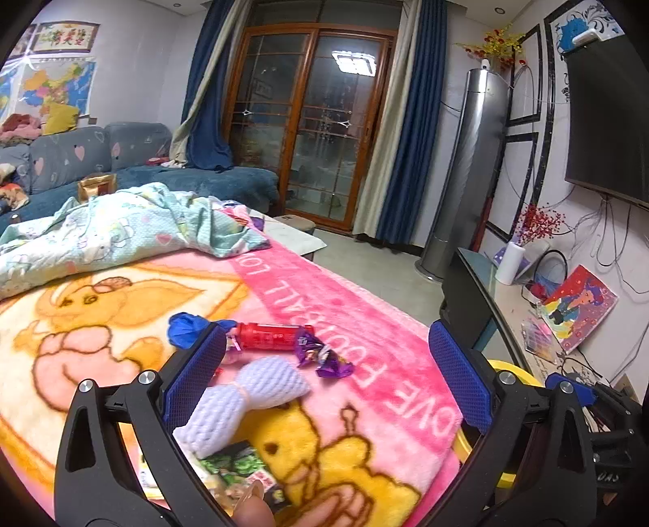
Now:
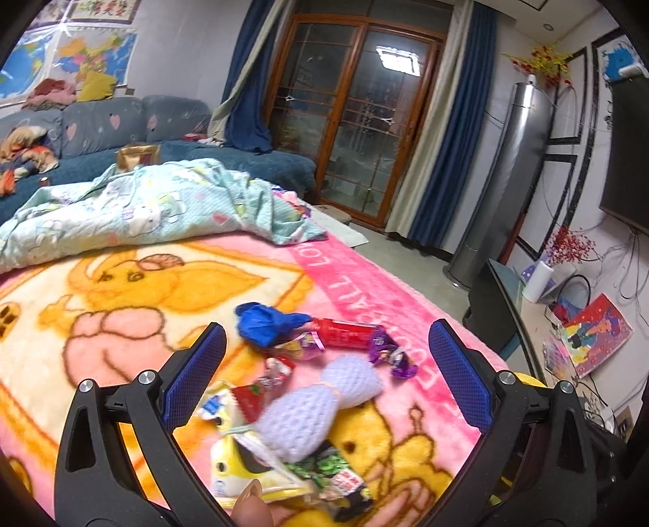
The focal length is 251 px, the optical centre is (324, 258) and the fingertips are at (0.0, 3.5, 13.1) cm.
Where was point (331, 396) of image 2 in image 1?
[236, 395]
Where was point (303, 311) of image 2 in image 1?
[234, 317]
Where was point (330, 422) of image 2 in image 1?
[235, 420]
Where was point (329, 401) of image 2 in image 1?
[233, 400]
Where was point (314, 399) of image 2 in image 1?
[217, 397]
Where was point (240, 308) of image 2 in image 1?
[171, 318]
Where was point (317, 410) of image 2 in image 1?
[218, 408]
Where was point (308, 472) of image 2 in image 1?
[218, 469]
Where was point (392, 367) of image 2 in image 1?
[318, 366]
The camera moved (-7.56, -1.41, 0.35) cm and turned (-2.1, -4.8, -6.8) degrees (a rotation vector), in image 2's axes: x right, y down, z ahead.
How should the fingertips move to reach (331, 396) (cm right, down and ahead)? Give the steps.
In image 1: (236, 395)
Lens distortion: too large to triangulate
Depth by eye ≈ 18.1 cm
Right of the camera ≈ 0.6 cm
Down from the camera ≈ 11.2 cm
Offset = (right, down, depth) - fingertips = (0.6, 11.2, 18.1) - (0.0, 3.5, 13.1) = (0.6, 7.7, 5.0) cm
Between the fingers? no
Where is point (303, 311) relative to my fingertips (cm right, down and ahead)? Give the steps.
In image 1: (234, 317)
Lens distortion: too large to triangulate
Depth by eye ≈ 33.8 cm
Right of the camera = (x - centre x) × depth / focal length = (303 - 324) × 33.8 / 251 = -2.8 cm
Down from the camera = (y - centre y) × depth / focal length = (311 - 258) × 33.8 / 251 = 7.1 cm
Offset = (right, down, depth) - fingertips = (-2.8, 7.1, 33.8) - (0.0, 3.5, 13.1) = (-2.8, 3.6, 20.7) cm
Between the fingers? no
